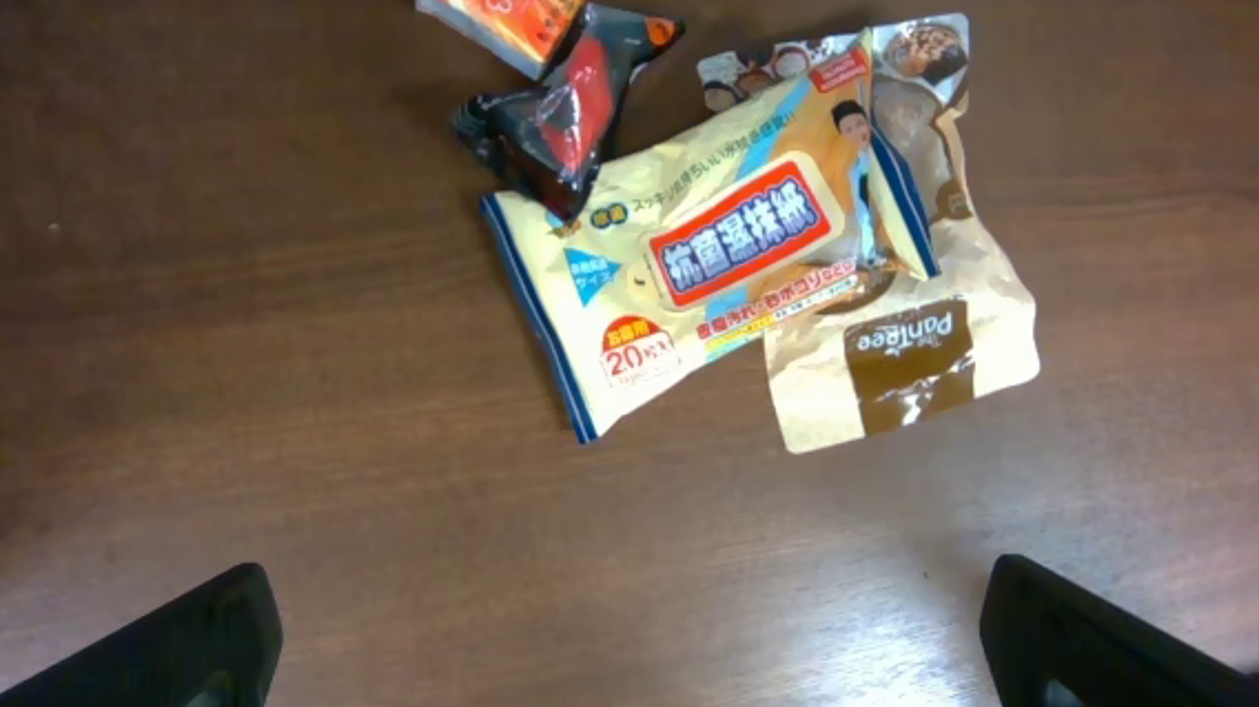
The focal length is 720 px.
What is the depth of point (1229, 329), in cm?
47.7
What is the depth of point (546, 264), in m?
0.366
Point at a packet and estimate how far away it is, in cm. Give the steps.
Location: (719, 242)
Edges: (532, 321), (878, 171)
Apparent size = sqrt((878 - 532)^2 + (321 - 171)^2) = 377 px
Real size: about 18.5 cm
Depth = focal length * real size / apparent size = 720 * 18.5 / 377 = 35.3 cm
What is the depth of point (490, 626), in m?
0.366
